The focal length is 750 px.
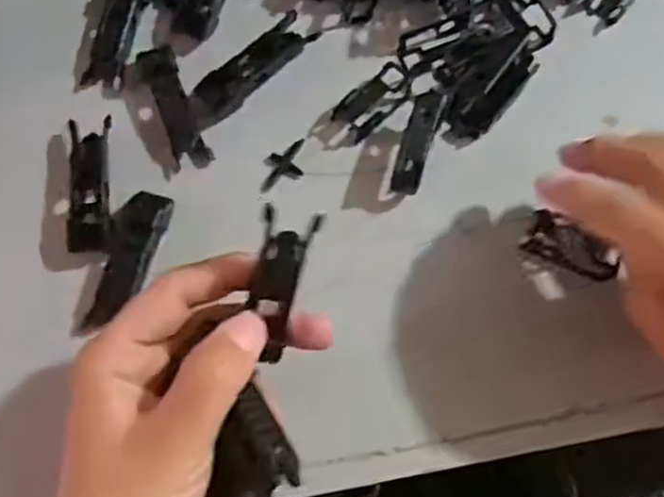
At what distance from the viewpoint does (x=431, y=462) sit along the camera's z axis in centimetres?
30.6

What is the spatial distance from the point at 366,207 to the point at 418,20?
101mm

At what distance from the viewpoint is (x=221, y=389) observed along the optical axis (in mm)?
246

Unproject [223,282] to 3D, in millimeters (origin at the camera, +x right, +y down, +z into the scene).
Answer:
(-38, 12, 264)

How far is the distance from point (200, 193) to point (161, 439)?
136mm

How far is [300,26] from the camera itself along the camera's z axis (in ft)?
1.225

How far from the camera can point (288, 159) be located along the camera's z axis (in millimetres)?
350

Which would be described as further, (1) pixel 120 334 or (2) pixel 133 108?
(2) pixel 133 108

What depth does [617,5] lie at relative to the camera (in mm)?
373

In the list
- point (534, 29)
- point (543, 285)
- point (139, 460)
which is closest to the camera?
point (139, 460)

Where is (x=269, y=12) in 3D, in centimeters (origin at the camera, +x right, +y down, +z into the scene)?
(-3.2, -12.0, 37.6)

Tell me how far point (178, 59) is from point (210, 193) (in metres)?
0.074

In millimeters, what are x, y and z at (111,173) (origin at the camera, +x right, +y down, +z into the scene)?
(-102, -34, 341)

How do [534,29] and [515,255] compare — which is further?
[534,29]

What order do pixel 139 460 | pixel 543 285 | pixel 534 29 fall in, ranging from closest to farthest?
pixel 139 460
pixel 543 285
pixel 534 29

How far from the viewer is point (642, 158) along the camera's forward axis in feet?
0.905

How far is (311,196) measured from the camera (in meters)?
0.344

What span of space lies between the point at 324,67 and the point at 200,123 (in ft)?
0.220

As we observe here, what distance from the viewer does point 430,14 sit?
1.218 ft

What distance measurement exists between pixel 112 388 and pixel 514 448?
0.523ft

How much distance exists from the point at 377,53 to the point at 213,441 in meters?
0.211

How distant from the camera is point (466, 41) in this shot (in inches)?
14.23

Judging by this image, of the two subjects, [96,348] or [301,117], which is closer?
[96,348]
